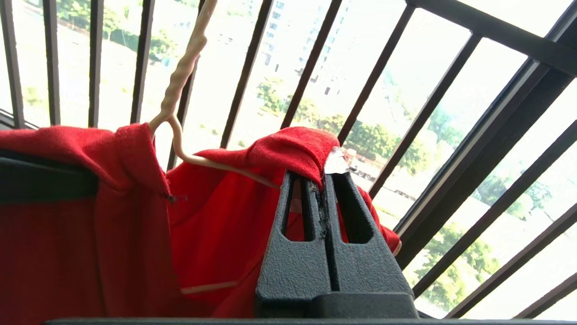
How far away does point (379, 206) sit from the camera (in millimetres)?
761

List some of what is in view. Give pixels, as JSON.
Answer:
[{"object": "hanger", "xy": [180, 76]}, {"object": "red T-shirt", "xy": [288, 151]}]
